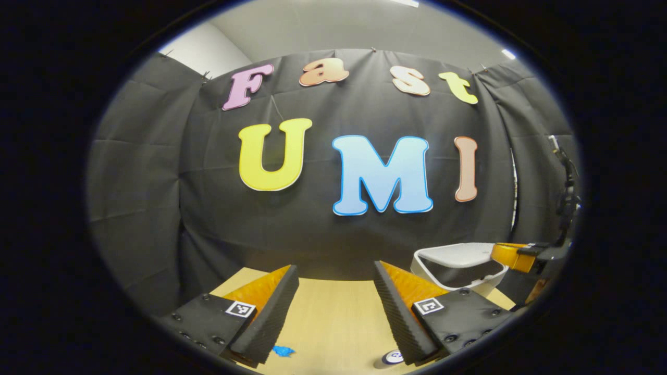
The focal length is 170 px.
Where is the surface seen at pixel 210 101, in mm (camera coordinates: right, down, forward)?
(-773, -643, 657)

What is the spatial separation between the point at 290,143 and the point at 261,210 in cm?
34.3

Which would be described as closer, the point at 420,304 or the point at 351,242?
the point at 420,304

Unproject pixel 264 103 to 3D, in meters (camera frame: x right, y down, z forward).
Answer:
(-0.347, -0.498, 0.655)

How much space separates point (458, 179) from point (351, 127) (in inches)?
21.68

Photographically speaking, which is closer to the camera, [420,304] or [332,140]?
[420,304]

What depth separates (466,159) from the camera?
0.594 m

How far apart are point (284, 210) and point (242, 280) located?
45.6cm

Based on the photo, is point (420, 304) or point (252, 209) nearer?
point (420, 304)

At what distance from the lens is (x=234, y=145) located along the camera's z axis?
662 millimetres

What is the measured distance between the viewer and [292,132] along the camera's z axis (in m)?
0.644

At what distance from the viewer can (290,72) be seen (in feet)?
2.121

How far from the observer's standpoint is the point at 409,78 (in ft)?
2.082

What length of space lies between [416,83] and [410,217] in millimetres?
801

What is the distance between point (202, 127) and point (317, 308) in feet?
3.822

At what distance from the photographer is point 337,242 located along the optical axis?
2.190 ft

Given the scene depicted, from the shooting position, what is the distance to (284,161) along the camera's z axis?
653 millimetres

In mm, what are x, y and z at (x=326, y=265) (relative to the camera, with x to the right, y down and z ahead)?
(-37, 364, 674)

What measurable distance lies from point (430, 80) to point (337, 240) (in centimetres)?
110.0

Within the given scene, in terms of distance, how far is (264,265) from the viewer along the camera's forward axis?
683 millimetres

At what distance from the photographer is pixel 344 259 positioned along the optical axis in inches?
26.46
